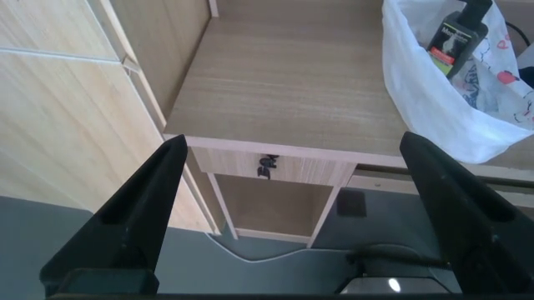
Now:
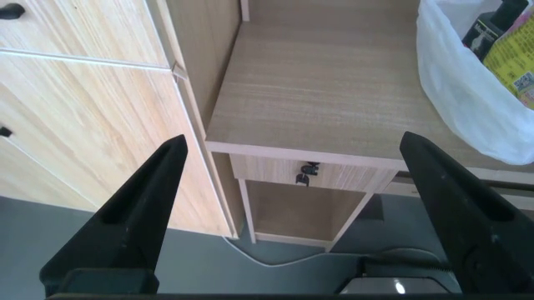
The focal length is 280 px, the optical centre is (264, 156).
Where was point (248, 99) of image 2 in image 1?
[209, 93]
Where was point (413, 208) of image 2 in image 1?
[395, 204]
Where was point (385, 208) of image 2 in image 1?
[368, 204]
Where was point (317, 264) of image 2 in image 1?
[298, 260]
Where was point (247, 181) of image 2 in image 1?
[216, 175]
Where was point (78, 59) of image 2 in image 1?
[29, 52]
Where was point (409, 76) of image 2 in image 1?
[371, 70]
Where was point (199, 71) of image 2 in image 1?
[157, 65]
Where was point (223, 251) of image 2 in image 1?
[205, 247]
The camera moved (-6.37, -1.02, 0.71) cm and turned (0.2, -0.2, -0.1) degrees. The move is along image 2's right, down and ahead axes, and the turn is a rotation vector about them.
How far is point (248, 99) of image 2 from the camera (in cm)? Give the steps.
Same point in image 1: (209, 93)
Lens distortion: small
With the camera's turn undone = (209, 93) rotated by (-0.2, 0.2, 0.1) degrees = (210, 94)
Shift in x = 210 - 248 = -38 px
Pixels from centre = 210 - 264 = -54 px
Depth = (focal length * move right - pixels from centre * move ahead) / shift = (280 * (-6.37) - (-54) * 0.71) / (-38) = (-1783.6 - (-38.34)) / (-38) = -1745.26 / (-38) = 45.9 cm
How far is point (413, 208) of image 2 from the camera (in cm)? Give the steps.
Same point in image 1: (395, 204)
Lens distortion: small
With the camera's turn undone = (395, 204) rotated by (-0.2, 0.2, 0.1) degrees = (396, 205)
Shift in x = 396 - 413 = -17 px
Pixels from centre = 396 - 264 = 132 px
Depth = (focal length * move right - pixels from centre * move ahead) / shift = (280 * (-6.37) - 132 * 0.71) / (-17) = (-1783.6 - 93.72) / (-17) = -1877.32 / (-17) = 110.4 cm
